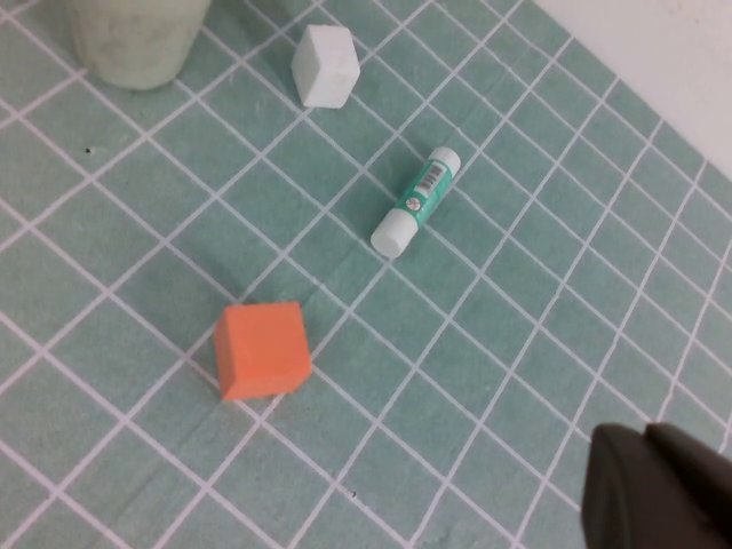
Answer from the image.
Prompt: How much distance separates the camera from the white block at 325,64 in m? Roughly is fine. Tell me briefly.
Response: Depth: 0.39 metres.

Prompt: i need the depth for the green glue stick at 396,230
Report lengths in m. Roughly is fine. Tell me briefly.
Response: Depth: 0.39 metres.

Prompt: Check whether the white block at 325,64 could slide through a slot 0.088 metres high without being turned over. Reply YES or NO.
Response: YES

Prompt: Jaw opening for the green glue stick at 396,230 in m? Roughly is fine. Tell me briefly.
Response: Close to 0.02 metres.

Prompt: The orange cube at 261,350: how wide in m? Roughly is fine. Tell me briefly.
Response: Roughly 0.04 metres.

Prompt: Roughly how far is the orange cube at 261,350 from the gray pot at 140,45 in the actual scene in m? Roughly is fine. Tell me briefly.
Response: Around 0.16 metres.

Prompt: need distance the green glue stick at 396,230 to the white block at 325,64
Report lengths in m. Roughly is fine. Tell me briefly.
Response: 0.10 metres

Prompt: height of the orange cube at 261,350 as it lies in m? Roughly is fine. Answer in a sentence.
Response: I'd say 0.04 metres.

